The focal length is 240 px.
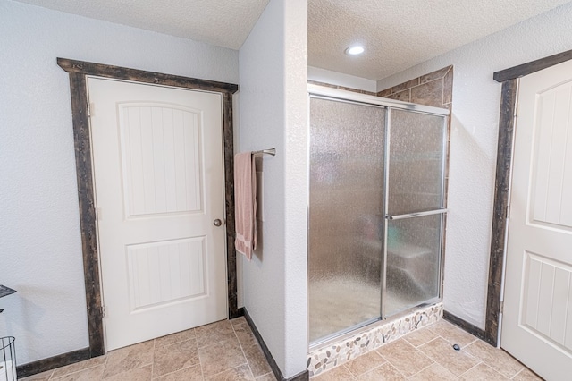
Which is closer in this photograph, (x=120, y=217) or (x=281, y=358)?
(x=281, y=358)

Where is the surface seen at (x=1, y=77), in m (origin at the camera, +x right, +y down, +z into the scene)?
(-1.64, -0.65, 1.38)

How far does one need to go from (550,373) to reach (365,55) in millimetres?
2531

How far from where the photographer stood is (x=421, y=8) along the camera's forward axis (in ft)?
4.79

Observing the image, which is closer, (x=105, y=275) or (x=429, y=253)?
(x=105, y=275)

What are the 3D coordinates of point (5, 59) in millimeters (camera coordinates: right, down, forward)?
(-1617, -756, 1388)

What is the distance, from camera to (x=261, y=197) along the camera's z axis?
64.9 inches

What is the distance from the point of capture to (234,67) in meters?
1.98

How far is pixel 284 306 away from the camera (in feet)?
4.53

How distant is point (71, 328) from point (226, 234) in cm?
116

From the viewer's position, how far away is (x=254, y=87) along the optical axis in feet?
5.55

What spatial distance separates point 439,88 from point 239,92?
1711 mm

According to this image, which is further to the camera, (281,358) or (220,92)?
(220,92)

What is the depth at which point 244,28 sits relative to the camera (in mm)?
1650

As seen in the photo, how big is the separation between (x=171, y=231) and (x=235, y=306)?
2.82 feet

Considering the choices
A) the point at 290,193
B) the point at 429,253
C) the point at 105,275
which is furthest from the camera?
the point at 429,253

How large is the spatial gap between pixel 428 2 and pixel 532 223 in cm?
154

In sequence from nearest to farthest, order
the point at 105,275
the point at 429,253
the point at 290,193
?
the point at 290,193
the point at 105,275
the point at 429,253

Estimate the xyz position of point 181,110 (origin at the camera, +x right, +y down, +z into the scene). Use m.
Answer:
(-0.79, -0.61, 1.83)

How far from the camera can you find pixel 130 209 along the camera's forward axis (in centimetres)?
175

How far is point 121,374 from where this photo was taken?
154cm

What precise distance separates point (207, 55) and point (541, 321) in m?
2.95

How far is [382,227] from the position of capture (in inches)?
71.3
